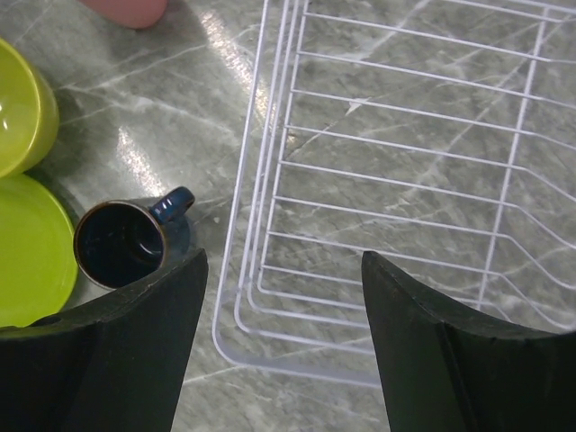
Where's the bowl at 16,103 relative to the claw, left or right?

Left

how much further forward from the fingertips to the bowl at 16,103

About 17.4 cm

would 21 cm of forward travel leave the gripper short of the dark navy cup
Write 1 for yes and 0 for no.

0

On which side, left or right, of the fingers is the dark navy cup?

Left

